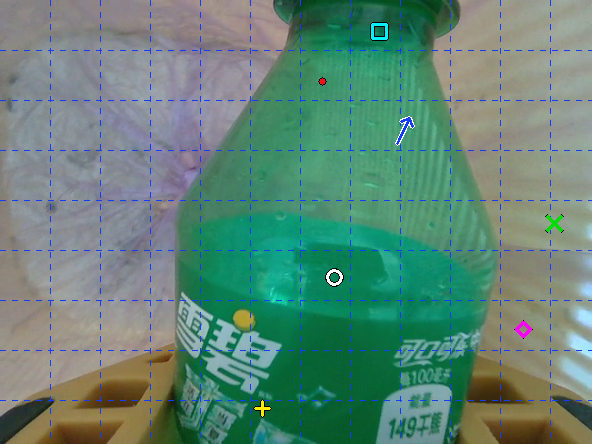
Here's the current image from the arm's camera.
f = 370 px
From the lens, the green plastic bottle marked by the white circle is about 5.1 centimeters away.
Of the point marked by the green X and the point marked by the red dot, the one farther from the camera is the point marked by the green X.
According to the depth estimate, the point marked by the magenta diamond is 30.3 centimeters from the camera.
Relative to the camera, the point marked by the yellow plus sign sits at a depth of 5.3 centimeters.
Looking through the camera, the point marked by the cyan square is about 6.3 centimeters away.
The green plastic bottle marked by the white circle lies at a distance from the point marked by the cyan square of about 4.4 centimeters.
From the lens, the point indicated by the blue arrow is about 6.0 centimeters away.
